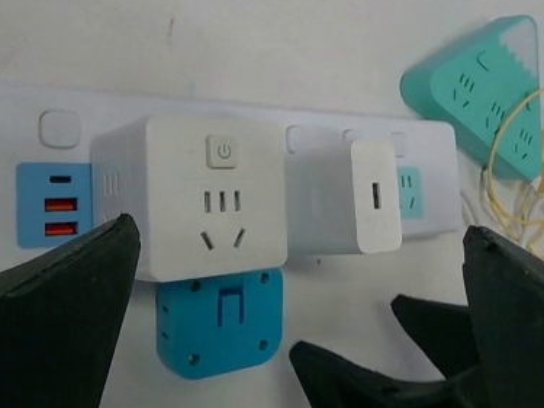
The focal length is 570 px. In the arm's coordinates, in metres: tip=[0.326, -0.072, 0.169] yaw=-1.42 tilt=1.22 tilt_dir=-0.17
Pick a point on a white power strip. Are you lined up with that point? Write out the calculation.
White power strip: pixel (15, 124)
Going straight down, the gripper lands at: (90, 258)
Error right in the picture ≈ -0.040 m
Error up in the picture ≈ 0.056 m
Picture right, in the arm's axes = (cos(yaw), sin(yaw)) = (cos(-1.42), sin(-1.42)) = (0.150, -0.989)
Picture up, in the arm's axes = (-sin(yaw), cos(yaw)) = (0.989, 0.150)
Move = error right × picture right + error up × picture up = -0.040 × (0.150, -0.989) + 0.056 × (0.989, 0.150) = (0.049, 0.048) m
Goal = tip + move = (0.326, -0.072) + (0.049, 0.048) = (0.375, -0.024) m
Distance to move = √(0.049² + 0.048²) = 0.069 m
Lined up (within 0.02 m)? 0.069 ≥ 0.02, so no
